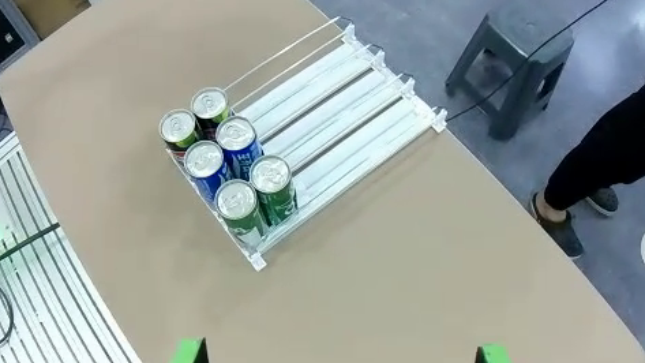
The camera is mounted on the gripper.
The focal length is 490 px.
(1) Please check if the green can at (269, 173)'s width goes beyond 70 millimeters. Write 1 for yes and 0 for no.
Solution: 0
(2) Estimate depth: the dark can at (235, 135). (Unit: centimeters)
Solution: 61.6 centimeters from the camera.
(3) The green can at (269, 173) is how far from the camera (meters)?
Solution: The depth is 0.597 meters.
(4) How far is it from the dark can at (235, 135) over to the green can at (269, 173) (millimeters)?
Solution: About 72 millimeters apart.
